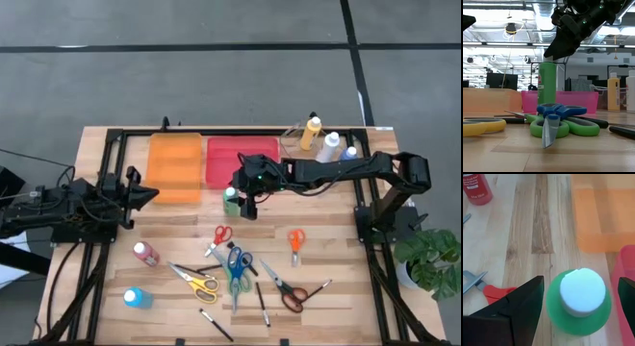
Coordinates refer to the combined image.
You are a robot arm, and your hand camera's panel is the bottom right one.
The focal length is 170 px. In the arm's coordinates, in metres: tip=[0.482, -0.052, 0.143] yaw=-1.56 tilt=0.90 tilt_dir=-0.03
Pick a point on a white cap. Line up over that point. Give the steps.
White cap: pixel (580, 292)
Spot straight below the gripper: (582, 283)
Offset right in the image ≈ -0.003 m
Offset up in the image ≈ -0.010 m
Image right, in the arm's axes = (cos(yaw), sin(yaw)) = (cos(-1.56), sin(-1.56)) = (0.011, -1.000)
Image up, in the arm's axes = (-sin(yaw), cos(yaw)) = (1.000, 0.011)
Move = offset right * image right + offset up * image up = -0.003 * (0.011, -1.000) + (-0.010) * (1.000, 0.011) = (-0.010, 0.003) m
Goal = tip + move = (0.482, -0.052) + (-0.010, 0.003) = (0.472, -0.049) m
Length of the move = sqrt((-0.010)^2 + 0.003^2) = 0.010 m
Lined up before moving (within 0.02 m)? 0.010 < 0.02, so yes
